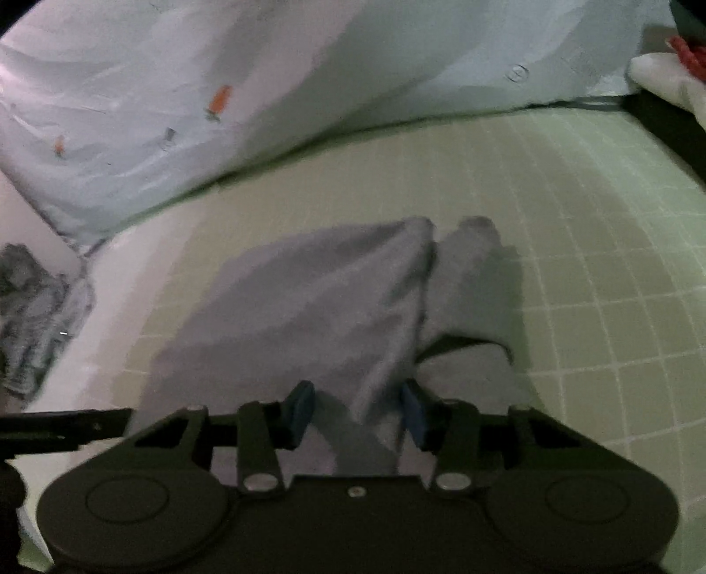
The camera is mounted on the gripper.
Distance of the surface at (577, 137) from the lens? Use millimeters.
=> Roughly 297 millimeters.
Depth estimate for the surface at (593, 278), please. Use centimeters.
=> Approximately 18.8 centimeters.
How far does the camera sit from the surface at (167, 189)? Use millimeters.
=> About 529 millimeters.
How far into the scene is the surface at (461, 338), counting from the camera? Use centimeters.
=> Its depth is about 15.1 centimeters.
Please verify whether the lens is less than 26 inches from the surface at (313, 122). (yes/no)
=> yes
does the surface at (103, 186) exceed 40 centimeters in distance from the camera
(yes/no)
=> yes
